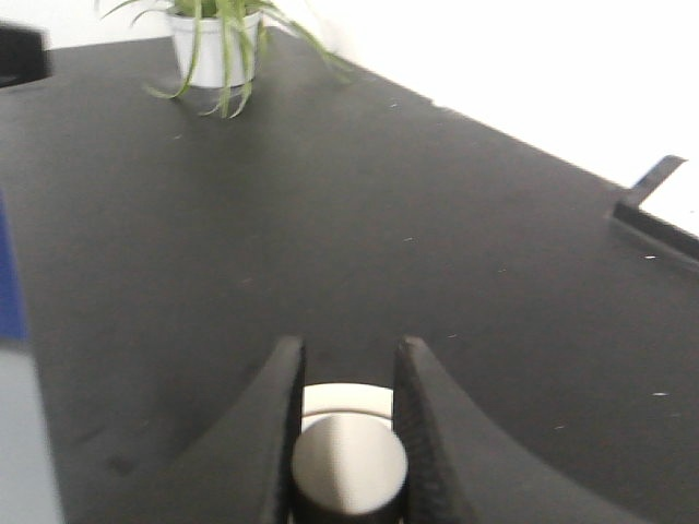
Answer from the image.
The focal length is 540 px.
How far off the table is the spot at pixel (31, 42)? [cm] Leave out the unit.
28.6
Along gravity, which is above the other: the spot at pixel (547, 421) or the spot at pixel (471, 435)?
spot at pixel (471, 435)
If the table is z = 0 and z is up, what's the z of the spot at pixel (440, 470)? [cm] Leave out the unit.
29.1
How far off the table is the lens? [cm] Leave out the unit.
36.0
